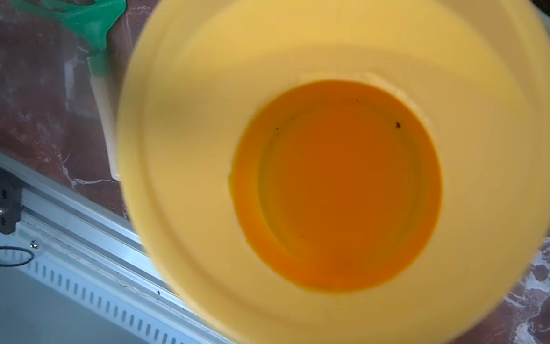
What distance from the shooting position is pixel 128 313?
1.366 feet

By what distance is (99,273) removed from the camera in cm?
40.6

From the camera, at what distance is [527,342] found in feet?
0.861

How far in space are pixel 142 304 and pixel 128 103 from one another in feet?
1.257

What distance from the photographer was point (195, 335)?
0.392 meters

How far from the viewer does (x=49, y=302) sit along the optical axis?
1.503 ft

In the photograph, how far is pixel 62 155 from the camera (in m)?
0.370

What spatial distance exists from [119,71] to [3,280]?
0.335m

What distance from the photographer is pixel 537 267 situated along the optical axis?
0.238 meters

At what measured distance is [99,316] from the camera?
0.435 meters

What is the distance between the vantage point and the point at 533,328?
25.6 cm

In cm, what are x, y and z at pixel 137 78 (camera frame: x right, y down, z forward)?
(-2.8, -1.9, 7.0)

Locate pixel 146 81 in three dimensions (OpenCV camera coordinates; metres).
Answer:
(-0.026, -0.018, 0.070)

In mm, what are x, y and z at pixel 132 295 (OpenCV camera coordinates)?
(-156, 127, 402)

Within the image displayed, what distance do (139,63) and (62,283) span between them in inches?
17.69

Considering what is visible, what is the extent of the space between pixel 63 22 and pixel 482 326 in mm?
461

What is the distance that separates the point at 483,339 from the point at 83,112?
1.413 ft
